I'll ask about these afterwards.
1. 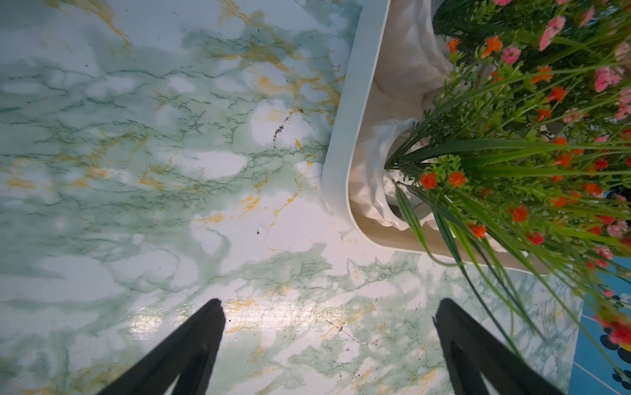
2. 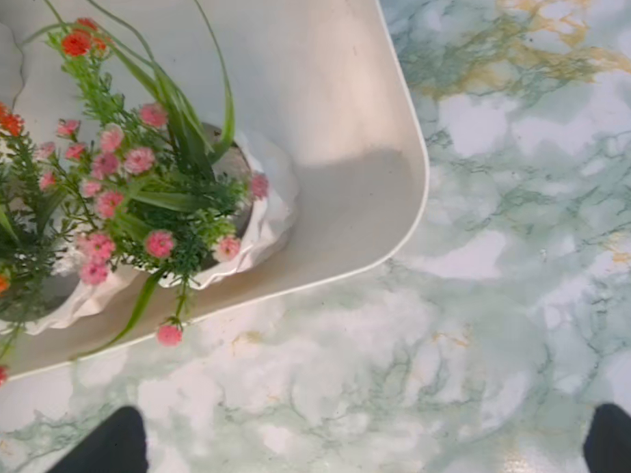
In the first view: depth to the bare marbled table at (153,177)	17.8 cm
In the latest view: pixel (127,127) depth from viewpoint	18.8 cm
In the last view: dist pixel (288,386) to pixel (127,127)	20.7 cm
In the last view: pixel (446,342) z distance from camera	32.0 cm
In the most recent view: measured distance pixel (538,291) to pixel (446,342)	7.1 cm
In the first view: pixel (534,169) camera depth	12.8 cm
